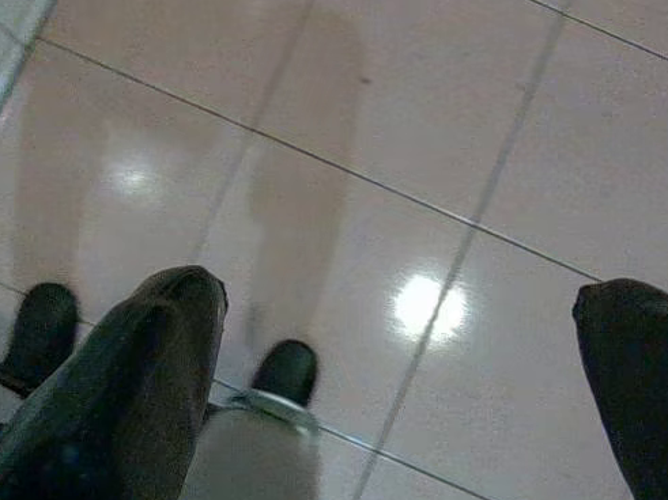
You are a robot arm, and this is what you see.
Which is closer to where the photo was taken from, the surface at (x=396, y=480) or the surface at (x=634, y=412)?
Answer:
The surface at (x=634, y=412)
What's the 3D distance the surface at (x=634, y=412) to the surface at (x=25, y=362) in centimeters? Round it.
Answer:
66 cm
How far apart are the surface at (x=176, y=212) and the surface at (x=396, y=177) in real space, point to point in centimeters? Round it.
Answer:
26 cm
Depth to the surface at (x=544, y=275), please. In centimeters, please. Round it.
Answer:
67 cm
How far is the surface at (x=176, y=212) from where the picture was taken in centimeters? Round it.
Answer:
64 cm
